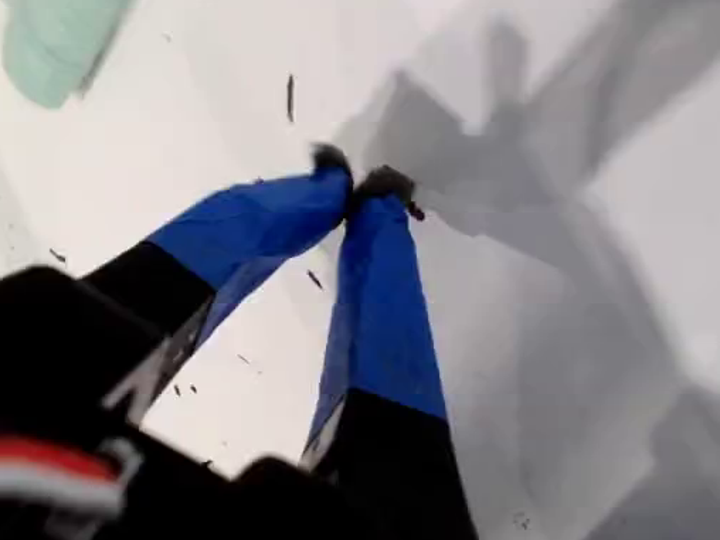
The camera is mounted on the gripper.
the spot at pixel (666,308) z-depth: 131mm
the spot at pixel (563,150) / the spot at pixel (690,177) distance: 23mm
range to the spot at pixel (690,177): 122mm
